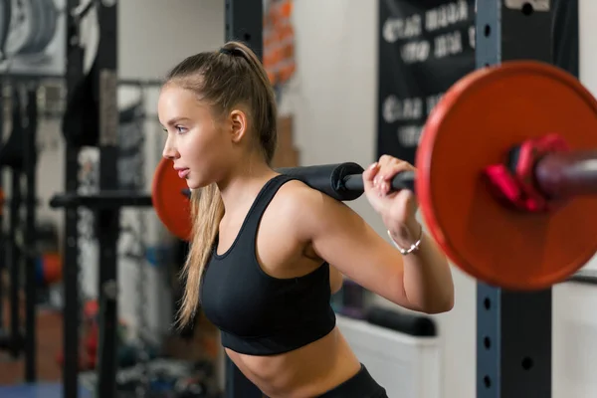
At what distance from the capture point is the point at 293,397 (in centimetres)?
149

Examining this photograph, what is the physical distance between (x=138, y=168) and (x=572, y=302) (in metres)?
3.40

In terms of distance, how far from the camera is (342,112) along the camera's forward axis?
361 cm

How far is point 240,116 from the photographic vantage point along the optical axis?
146cm

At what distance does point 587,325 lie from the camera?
2.19 metres

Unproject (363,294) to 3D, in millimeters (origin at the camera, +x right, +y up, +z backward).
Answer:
(298, -435, -3467)

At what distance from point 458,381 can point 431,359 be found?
0.42ft

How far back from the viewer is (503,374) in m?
1.07

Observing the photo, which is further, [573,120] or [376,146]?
[376,146]

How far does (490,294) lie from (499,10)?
0.40m

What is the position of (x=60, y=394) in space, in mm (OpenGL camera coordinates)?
(-1513, -1241, -4812)

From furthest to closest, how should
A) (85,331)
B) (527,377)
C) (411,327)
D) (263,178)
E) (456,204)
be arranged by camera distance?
(85,331), (411,327), (263,178), (527,377), (456,204)

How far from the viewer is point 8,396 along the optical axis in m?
4.79

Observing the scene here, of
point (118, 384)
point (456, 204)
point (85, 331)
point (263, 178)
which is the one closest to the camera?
point (456, 204)

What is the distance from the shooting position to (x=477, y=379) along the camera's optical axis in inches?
44.7

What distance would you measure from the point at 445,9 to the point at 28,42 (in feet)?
10.5

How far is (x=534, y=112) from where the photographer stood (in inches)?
36.4

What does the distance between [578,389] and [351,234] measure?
1279 millimetres

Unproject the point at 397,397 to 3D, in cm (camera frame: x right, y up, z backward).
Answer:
(36, -73, -278)

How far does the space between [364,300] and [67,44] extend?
1.93 metres

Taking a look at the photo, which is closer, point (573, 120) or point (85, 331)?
point (573, 120)

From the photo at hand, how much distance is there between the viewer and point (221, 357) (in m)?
4.94

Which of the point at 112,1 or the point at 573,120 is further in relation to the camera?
the point at 112,1
